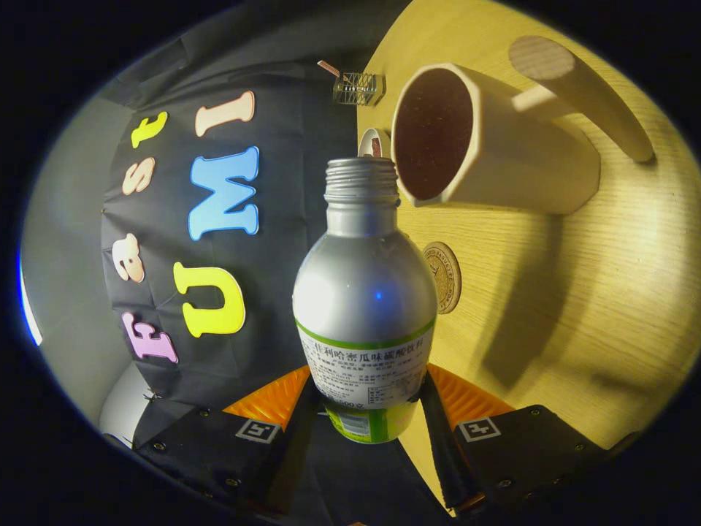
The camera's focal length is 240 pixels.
Report the depth difference of pixel [235, 197] with respect to the bottle at [364, 292]. (Unit: metres)

approximately 0.642 metres

I want to know how far pixel [237, 126] is from the camera. (Unit: metres)

approximately 0.671 metres

Which of pixel [391, 390] and pixel [288, 288] is at the greater distance from the camera?

pixel [288, 288]

Hey, which is nearer the camera, pixel [226, 273] or pixel [342, 291]?

pixel [342, 291]

How far does the camera sit from pixel [563, 340] (metres)?

approximately 0.112 metres

